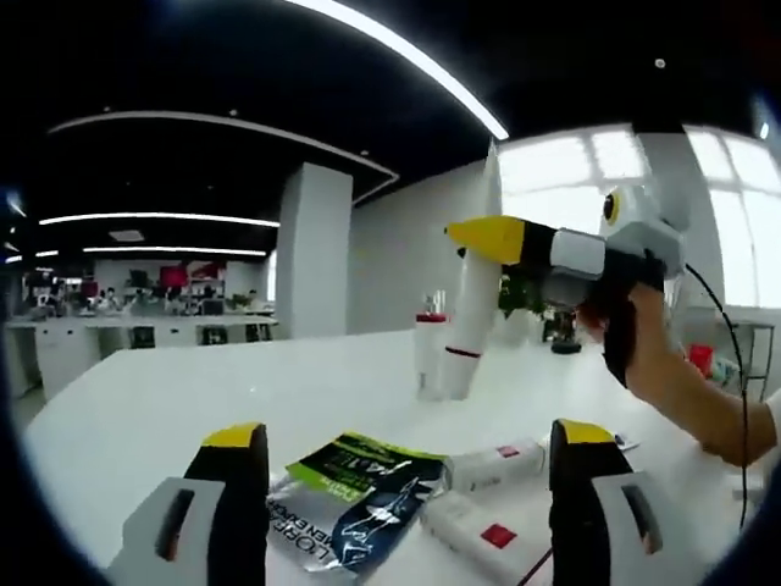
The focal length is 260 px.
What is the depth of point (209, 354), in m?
0.576
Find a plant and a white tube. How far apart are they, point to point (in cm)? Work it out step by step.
Plant: pixel (519, 292), depth ≈ 91.3 cm
White tube: pixel (481, 274), depth ≈ 16.0 cm
Offset across the image ≈ 39.1 cm
Depth offset = 91.3 − 16.0 = 75.3 cm
Distance = √(offset across the image² + depth offset²) = √(39.1² + 75.3²) = 84.8 cm
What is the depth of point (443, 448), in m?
0.231
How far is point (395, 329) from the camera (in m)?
3.434
